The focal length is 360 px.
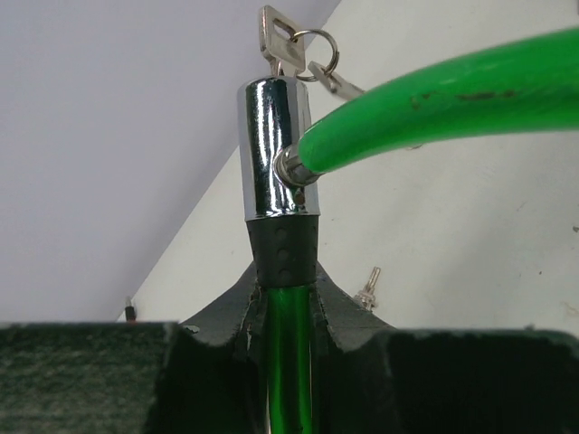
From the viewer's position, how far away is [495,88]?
0.043 meters

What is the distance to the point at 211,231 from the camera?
562mm

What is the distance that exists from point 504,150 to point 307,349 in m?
0.260

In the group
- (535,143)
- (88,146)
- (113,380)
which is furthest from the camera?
(88,146)

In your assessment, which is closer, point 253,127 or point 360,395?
point 360,395

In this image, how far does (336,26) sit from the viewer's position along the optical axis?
530mm

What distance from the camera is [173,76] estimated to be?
21.29 inches

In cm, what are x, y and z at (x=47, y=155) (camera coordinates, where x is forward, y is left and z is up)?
(52.6, 36.3, 9.8)

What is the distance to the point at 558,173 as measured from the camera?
0.246 metres

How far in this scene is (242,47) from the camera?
55.8cm

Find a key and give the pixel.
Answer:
[279, 38]

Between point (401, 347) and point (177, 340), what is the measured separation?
0.071 feet

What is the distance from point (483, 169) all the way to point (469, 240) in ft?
0.203

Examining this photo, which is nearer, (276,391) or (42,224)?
(276,391)

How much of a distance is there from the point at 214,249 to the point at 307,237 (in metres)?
0.447

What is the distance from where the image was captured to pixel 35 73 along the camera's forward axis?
0.471 metres

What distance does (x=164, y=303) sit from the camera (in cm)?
58.3

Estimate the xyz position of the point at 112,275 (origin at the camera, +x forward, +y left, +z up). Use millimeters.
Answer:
(676, 340, -105)
